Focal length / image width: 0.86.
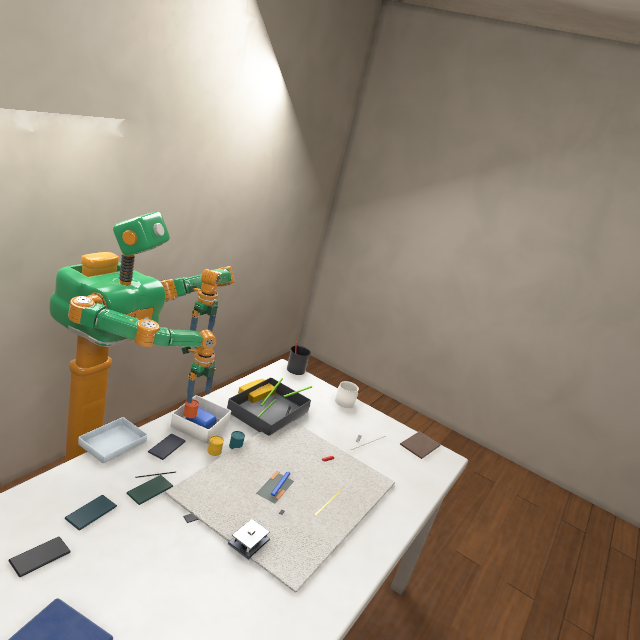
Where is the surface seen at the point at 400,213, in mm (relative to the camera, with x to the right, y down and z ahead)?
(550, -727, 3778)

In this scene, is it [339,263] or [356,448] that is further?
[339,263]

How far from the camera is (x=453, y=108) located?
3436 millimetres

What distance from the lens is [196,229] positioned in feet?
9.67

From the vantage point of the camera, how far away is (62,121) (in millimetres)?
2087

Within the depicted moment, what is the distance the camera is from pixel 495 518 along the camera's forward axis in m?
3.17

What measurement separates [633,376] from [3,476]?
3381mm

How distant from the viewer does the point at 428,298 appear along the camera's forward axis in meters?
3.81

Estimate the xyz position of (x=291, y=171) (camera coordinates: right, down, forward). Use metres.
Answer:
(-0.178, -0.927, 3.455)

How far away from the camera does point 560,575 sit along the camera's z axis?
2.88 m

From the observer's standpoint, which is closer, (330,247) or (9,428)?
(9,428)

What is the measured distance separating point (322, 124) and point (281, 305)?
4.208 ft

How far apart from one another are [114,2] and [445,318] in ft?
8.64

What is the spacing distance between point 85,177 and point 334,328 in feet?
7.78

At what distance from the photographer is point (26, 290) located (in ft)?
7.38

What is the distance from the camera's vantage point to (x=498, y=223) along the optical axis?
3.45 m

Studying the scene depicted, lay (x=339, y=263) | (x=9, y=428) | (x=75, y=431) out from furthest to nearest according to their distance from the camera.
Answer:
(x=339, y=263) > (x=9, y=428) > (x=75, y=431)

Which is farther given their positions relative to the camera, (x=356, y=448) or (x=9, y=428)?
(x=9, y=428)

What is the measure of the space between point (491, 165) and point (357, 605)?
107.27 inches

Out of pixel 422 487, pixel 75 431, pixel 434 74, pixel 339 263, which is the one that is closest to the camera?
pixel 422 487

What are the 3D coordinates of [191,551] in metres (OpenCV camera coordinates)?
(-0.358, 0.645, 1.542)

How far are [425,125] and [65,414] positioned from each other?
8.889 feet

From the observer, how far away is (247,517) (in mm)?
1690
